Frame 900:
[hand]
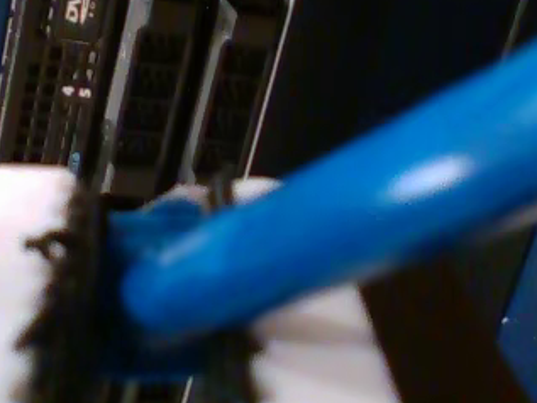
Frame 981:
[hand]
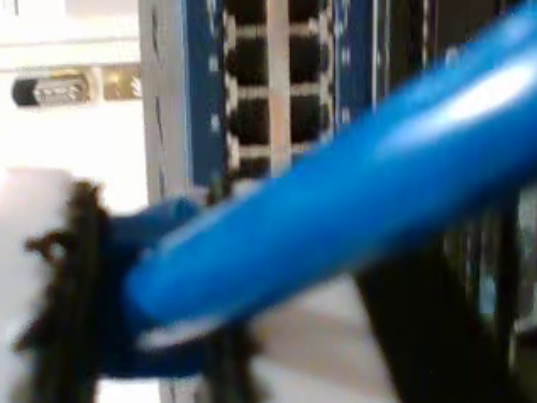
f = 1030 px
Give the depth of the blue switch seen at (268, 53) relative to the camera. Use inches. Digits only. 9.4
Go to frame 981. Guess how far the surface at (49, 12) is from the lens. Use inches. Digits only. 103.5
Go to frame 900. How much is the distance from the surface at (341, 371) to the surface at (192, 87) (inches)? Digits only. 10.2
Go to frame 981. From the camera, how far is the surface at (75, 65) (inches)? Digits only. 105.7
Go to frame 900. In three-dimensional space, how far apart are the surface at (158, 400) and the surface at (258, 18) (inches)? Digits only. 5.5
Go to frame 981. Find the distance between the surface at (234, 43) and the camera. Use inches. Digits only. 9.4
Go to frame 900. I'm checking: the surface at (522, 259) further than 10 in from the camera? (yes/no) Yes.
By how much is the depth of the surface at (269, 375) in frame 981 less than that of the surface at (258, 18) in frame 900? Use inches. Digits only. 9.8
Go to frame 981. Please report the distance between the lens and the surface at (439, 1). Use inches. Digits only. 9.2
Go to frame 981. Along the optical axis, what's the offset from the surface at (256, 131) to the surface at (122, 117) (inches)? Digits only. 98.9
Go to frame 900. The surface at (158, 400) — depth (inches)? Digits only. 14.3
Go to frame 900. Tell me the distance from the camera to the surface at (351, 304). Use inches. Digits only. 3.3
